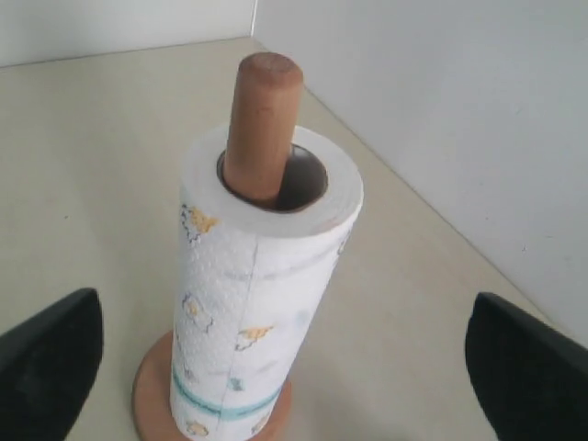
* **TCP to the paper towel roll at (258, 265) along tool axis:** 5.8 centimetres
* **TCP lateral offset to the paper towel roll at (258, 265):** left: 1.2 centimetres
